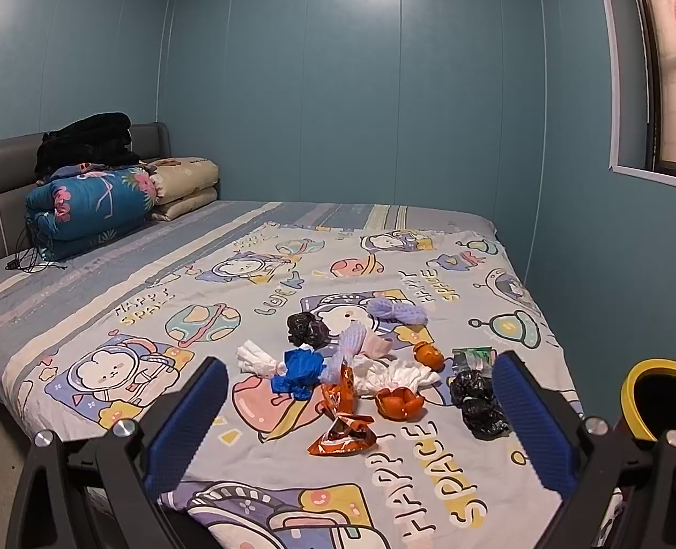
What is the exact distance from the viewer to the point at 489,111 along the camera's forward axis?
1545mm

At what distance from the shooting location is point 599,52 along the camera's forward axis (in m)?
0.744

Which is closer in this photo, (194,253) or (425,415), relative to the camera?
(425,415)

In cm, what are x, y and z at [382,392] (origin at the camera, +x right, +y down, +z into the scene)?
(6.2, 16.9, 45.0)

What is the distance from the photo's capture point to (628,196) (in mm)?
715

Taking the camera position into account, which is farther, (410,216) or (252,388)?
(410,216)

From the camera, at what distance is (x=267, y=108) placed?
1894 millimetres

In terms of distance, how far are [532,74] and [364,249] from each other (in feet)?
4.817

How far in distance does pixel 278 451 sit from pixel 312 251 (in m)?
0.815

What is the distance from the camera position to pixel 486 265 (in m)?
0.985

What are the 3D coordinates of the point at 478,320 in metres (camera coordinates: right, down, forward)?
(0.311, 0.104, 0.680)

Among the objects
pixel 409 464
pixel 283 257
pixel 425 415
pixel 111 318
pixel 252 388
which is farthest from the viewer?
pixel 283 257

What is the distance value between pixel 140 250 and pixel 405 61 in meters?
1.677

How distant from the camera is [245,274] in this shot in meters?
0.953

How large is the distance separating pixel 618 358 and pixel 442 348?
2.199 ft

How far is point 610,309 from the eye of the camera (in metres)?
0.808

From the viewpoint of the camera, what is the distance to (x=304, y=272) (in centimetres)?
96.4
